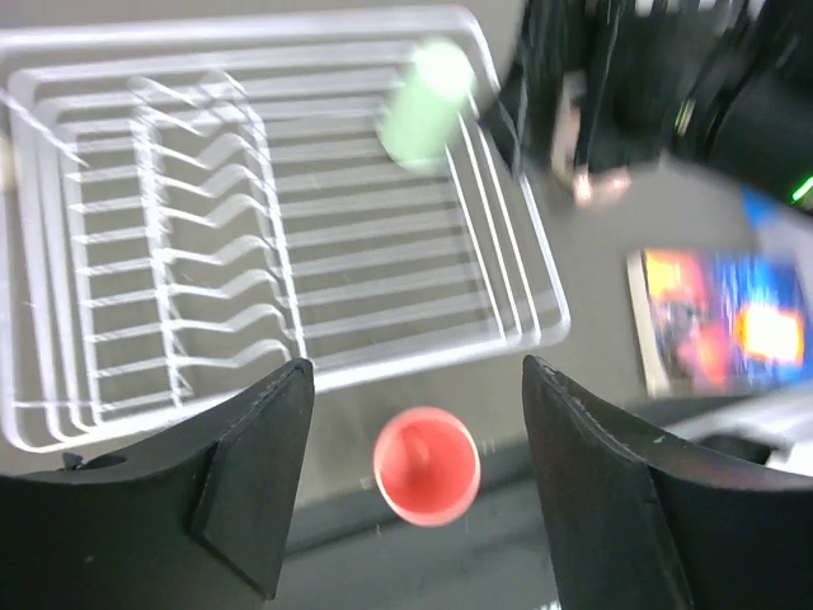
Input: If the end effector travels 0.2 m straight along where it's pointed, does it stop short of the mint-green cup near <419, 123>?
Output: Yes.
